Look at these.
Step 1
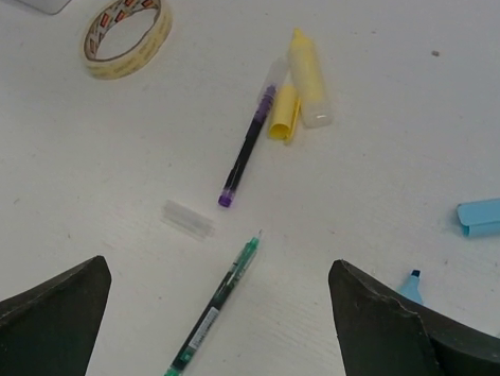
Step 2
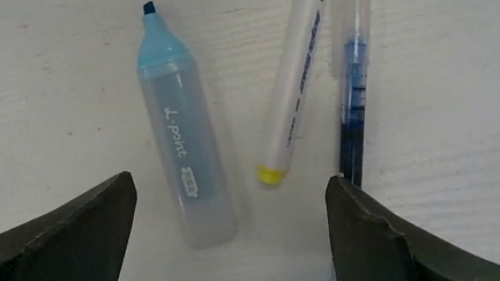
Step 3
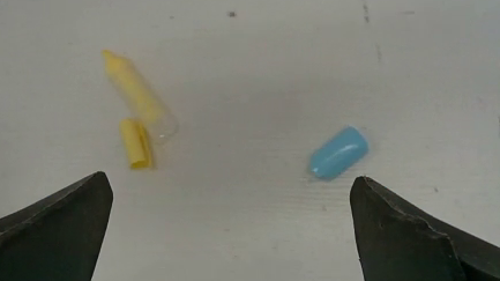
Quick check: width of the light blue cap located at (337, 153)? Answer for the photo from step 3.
approximately 2.5 cm
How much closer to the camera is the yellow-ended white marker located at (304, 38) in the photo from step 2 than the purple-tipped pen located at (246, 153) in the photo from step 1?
13.9 cm
